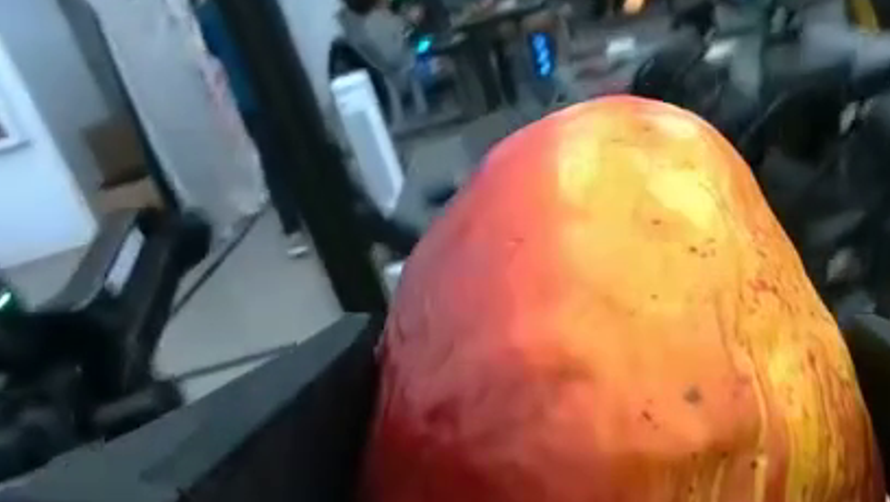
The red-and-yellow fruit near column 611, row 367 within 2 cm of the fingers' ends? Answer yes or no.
no
